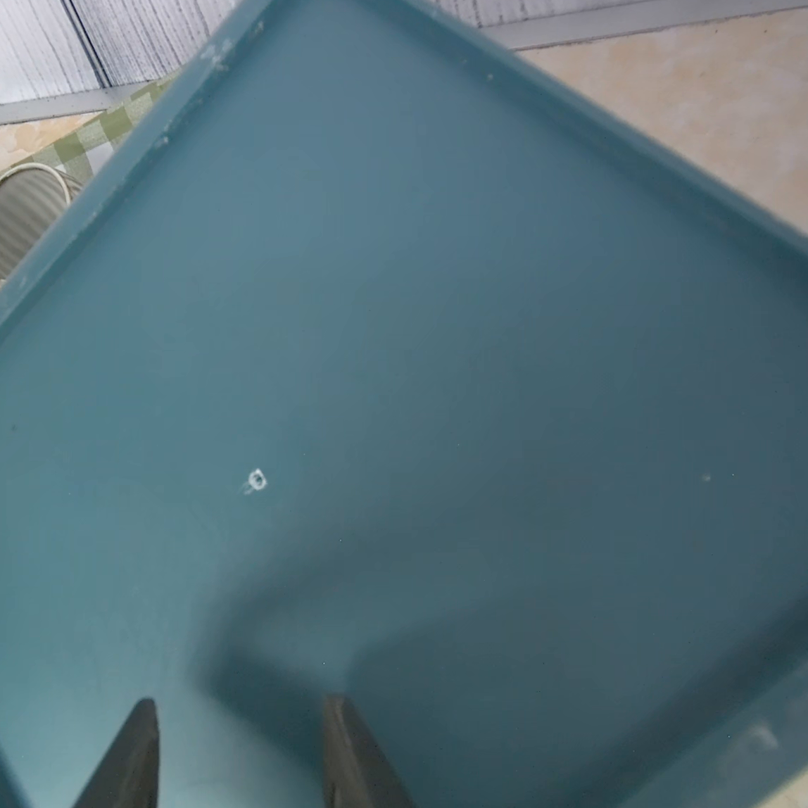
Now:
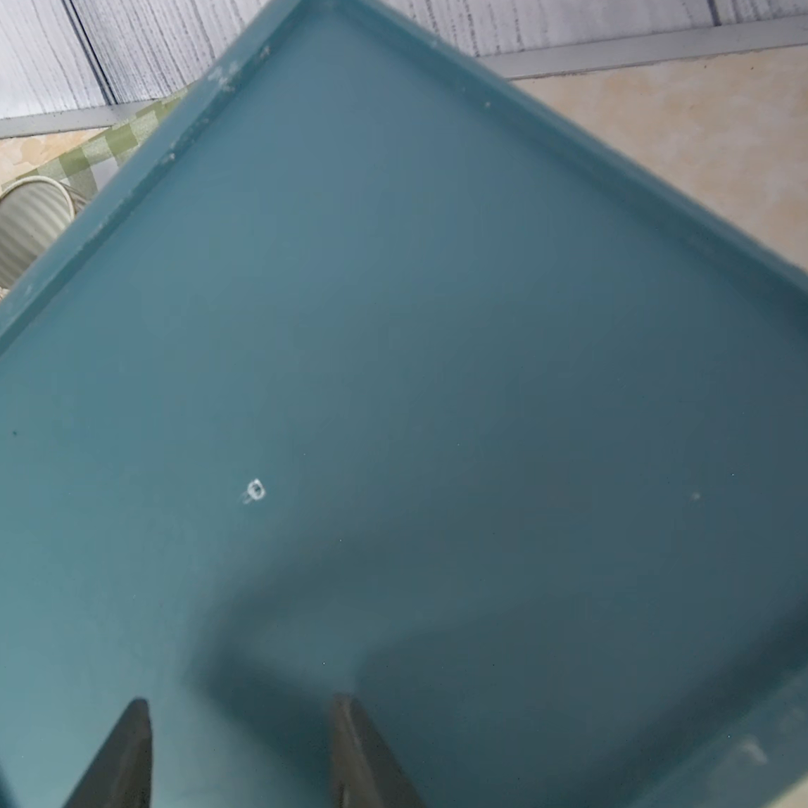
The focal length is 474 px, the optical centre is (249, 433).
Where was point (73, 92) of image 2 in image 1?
[66, 75]
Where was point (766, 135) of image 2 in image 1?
[779, 101]
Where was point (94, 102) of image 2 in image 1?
[88, 85]
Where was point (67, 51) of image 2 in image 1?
[59, 33]
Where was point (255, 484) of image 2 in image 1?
[256, 474]
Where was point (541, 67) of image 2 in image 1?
[546, 36]
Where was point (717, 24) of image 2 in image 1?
out of view
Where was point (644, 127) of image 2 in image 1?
[652, 96]
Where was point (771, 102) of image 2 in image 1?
[784, 66]
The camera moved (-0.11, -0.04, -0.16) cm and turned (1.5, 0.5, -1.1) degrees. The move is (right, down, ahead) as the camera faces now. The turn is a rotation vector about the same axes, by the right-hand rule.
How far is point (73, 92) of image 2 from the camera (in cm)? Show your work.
Same point in image 1: (66, 75)
Lens distortion: small, but non-square pixels can throw off triangulation
Depth ≈ 45.4 cm
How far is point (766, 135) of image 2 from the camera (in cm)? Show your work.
Same point in image 1: (779, 101)
Lens distortion: small, but non-square pixels can throw off triangulation
Depth ≈ 28.6 cm
